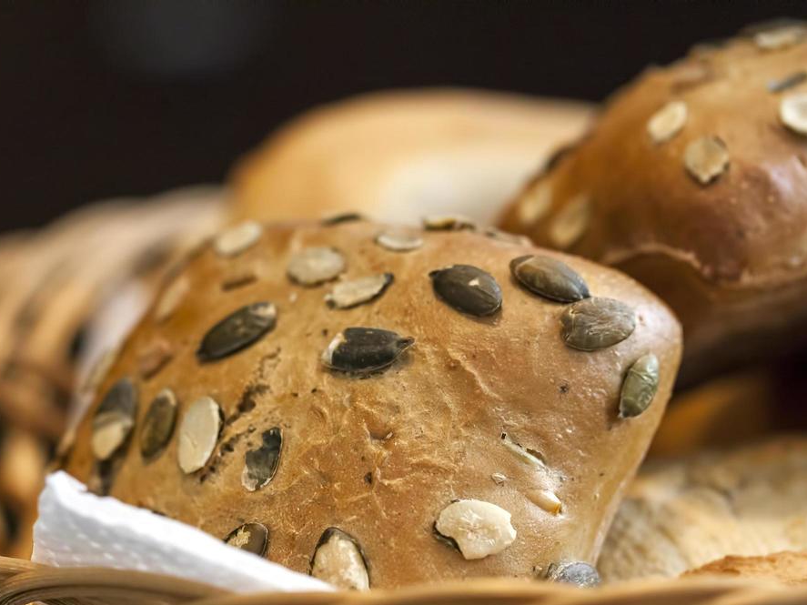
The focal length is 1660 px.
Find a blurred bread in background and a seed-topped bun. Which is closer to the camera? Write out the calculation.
Blurred bread in background: pixel (406, 156), depth ≈ 37.5 cm
Seed-topped bun: pixel (386, 400), depth ≈ 21.8 cm
Compare the depths: 21.8 < 37.5
Closer: seed-topped bun
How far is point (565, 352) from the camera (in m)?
0.214
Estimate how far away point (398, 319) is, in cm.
22.3
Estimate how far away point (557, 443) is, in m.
0.213
